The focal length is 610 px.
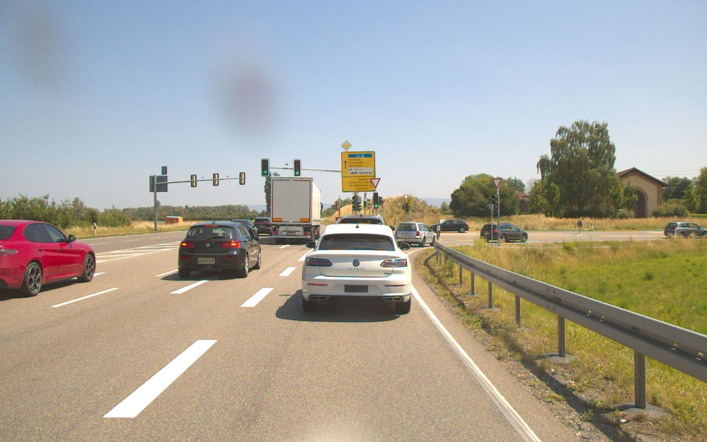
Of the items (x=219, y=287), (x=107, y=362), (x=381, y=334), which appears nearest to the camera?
(x=107, y=362)

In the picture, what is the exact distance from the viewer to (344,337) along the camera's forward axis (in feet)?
25.9

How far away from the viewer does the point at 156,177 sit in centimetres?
6917

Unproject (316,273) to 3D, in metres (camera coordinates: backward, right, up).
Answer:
(-9.36, -0.57, -0.77)

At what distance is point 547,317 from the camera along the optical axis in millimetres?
10277

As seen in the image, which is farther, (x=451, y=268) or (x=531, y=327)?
(x=451, y=268)

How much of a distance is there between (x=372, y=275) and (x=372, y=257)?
0.84 feet

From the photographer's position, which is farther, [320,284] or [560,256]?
[560,256]

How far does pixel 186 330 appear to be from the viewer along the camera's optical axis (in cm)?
848

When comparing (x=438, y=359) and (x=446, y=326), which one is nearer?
(x=438, y=359)

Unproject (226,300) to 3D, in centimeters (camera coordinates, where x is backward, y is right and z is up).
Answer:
(-1162, -243, -144)

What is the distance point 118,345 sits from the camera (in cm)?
756

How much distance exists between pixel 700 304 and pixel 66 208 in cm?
4748

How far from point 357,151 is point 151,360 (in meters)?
41.4

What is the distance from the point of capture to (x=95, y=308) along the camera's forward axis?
1076cm

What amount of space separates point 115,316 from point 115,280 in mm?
5989

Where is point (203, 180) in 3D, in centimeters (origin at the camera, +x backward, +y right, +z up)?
(-6927, -1705, 434)

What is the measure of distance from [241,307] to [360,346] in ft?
12.8

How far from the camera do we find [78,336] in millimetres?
8087

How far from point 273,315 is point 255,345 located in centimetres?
234

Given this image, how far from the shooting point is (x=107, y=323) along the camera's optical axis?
906 cm

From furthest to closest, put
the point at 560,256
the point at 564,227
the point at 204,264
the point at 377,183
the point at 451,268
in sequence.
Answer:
the point at 564,227
the point at 377,183
the point at 560,256
the point at 451,268
the point at 204,264

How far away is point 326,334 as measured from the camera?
8.18 meters
